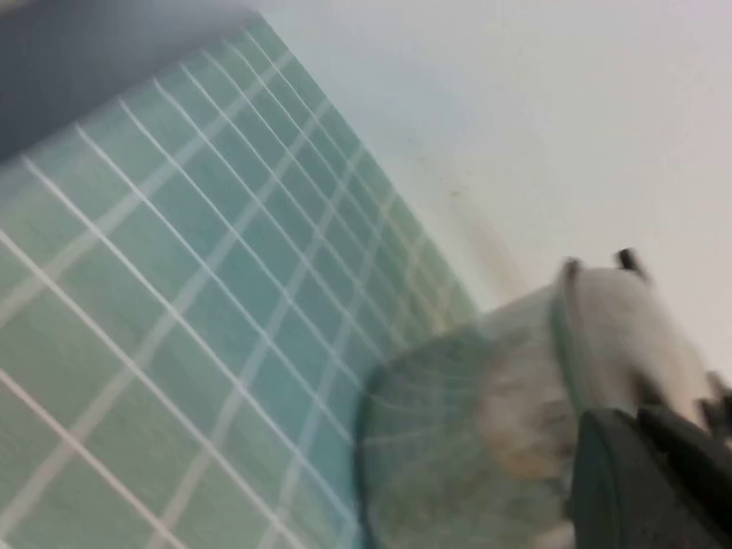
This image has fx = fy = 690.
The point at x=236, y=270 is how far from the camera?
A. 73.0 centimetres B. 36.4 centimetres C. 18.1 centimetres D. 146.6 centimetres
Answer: B
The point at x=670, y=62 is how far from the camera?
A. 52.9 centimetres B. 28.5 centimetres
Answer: A
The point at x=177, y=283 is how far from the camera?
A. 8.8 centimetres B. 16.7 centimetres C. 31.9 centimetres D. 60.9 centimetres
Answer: C
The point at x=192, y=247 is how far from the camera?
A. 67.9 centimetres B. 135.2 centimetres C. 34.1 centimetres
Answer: C
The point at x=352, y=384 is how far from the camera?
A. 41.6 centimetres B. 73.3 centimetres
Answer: A
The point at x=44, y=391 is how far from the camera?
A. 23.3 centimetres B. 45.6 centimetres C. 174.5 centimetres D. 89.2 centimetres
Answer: A
